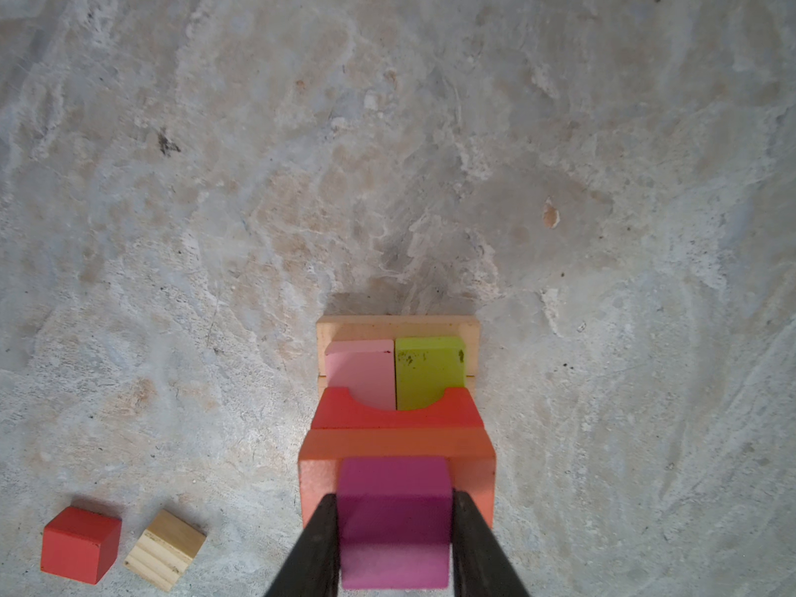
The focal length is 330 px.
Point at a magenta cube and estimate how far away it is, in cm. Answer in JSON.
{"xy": [395, 496], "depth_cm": 8.5}
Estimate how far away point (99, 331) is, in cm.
16.8
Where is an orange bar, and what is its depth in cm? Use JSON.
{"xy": [398, 442], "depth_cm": 10.7}
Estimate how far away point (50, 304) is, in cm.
16.5
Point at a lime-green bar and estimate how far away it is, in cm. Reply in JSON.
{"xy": [428, 369], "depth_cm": 14.1}
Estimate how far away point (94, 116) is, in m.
0.146
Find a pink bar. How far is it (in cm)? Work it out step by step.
Location: (360, 369)
Edge pixels: (326, 376), (394, 374)
Apparent size = √((394 − 326)² + (376 − 374)²) = 68 px
Physical size ≈ 2.9 cm
Depth = focal length × physical size ÷ apparent size = 330 × 2.9 ÷ 68 = 14.1 cm
